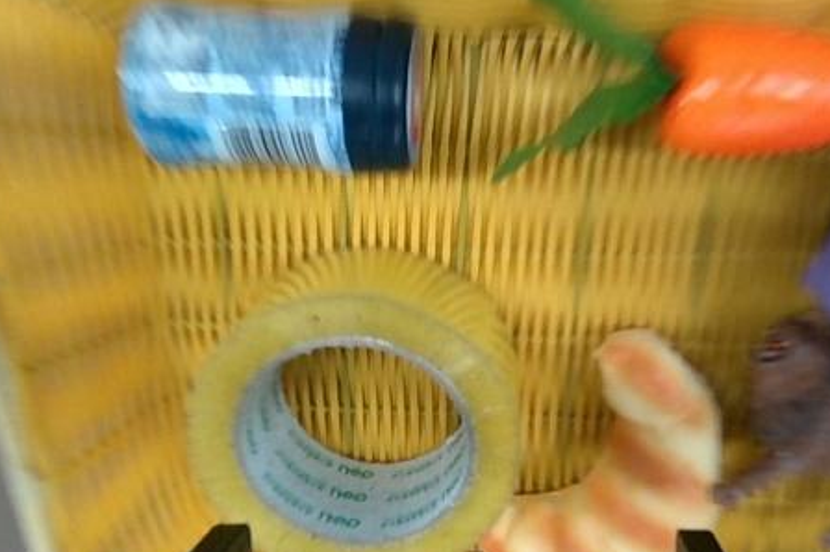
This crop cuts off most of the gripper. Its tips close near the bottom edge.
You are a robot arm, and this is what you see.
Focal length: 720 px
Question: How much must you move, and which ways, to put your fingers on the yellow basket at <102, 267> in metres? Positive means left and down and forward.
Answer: 0.137, -0.055, 0.100

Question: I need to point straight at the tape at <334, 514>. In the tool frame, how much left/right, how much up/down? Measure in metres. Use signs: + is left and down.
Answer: 0.056, 0.036

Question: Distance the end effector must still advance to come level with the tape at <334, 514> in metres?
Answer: 0.097

